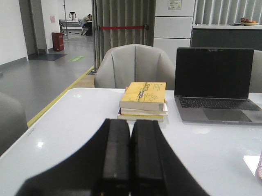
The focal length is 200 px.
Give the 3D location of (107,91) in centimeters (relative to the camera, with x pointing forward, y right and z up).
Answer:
(91.7, -10.8, -1.3)

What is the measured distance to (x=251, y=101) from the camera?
803 mm

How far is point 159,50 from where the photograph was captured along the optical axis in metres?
1.21

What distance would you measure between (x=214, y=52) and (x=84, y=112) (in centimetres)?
55.7

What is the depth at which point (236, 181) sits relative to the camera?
1.393 feet

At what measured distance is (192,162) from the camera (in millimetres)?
480

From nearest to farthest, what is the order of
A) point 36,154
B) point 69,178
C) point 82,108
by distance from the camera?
point 69,178
point 36,154
point 82,108

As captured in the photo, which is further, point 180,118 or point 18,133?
point 18,133

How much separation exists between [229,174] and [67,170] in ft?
1.54

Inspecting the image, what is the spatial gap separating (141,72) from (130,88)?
44.4 centimetres

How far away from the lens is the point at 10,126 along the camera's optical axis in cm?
72.8

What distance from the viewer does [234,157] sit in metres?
0.50

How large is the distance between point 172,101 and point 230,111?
212 millimetres

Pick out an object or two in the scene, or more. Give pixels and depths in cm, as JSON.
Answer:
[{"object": "glossy white tabletop", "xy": [70, 130], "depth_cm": 60.5}]

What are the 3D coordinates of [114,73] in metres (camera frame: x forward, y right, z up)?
(1.181, -0.098, 0.087)

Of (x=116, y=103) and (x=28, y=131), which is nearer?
(x=28, y=131)

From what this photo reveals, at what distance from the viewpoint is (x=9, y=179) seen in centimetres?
42.5

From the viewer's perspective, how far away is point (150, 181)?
70 mm
